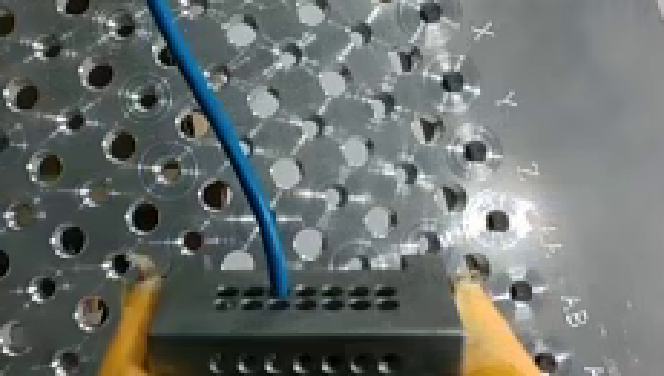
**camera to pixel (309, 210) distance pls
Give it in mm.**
231 millimetres

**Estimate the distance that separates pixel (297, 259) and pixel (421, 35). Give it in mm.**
69 millimetres

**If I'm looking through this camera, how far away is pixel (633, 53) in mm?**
244 millimetres

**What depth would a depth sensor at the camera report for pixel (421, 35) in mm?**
237 millimetres

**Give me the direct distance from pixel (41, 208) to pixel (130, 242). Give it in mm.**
25 millimetres

